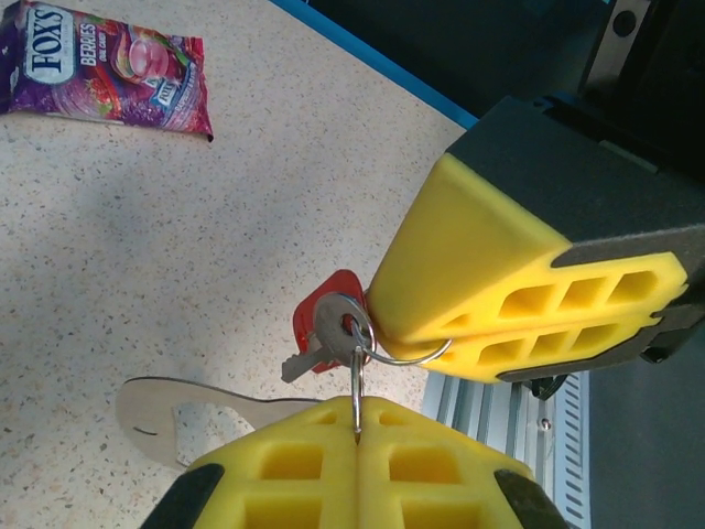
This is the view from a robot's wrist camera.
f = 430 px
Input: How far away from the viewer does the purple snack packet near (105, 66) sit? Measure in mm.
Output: 351 mm
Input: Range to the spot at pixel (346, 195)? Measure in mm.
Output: 436 mm
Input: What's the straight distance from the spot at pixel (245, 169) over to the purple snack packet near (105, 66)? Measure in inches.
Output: 5 in
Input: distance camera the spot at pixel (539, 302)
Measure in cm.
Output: 9 cm
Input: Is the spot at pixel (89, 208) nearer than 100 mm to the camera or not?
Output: no
